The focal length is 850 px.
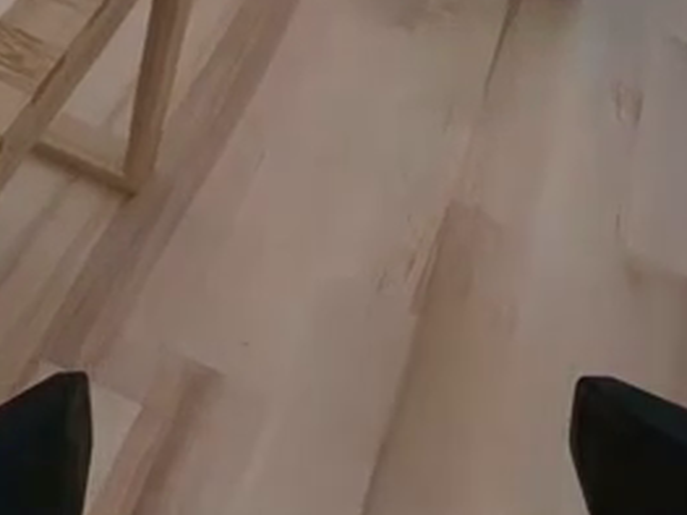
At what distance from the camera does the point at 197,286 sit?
1.157 ft

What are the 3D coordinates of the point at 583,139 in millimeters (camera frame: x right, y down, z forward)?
(132, -65, 483)

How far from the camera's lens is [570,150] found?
475mm

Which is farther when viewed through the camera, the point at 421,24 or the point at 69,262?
the point at 421,24

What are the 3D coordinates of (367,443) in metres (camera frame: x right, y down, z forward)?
(0.009, 0.074, 0.340)

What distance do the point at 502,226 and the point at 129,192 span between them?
7.26 inches

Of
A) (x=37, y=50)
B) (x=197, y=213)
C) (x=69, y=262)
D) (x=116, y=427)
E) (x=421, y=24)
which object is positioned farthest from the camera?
(x=421, y=24)

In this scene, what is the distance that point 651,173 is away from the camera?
486 mm

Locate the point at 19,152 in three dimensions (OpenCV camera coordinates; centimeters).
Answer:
(-6.8, -2.2, 17.3)

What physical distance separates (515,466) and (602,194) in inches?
6.84

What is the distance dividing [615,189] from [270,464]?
10.08 inches

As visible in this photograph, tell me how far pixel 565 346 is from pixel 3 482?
35.4 centimetres

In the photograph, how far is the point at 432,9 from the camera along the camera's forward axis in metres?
0.502

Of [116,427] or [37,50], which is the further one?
[116,427]

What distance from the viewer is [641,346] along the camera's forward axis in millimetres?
417

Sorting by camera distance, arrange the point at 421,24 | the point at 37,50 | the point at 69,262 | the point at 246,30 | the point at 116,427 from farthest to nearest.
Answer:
the point at 421,24 > the point at 246,30 > the point at 69,262 > the point at 116,427 > the point at 37,50

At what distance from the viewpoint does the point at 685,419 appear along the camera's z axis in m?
0.095

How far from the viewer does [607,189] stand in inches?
18.41

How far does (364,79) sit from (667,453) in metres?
0.382

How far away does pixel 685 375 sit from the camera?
0.416 metres

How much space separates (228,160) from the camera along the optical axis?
0.394m

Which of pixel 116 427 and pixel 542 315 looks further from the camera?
pixel 542 315

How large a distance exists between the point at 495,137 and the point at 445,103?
32mm
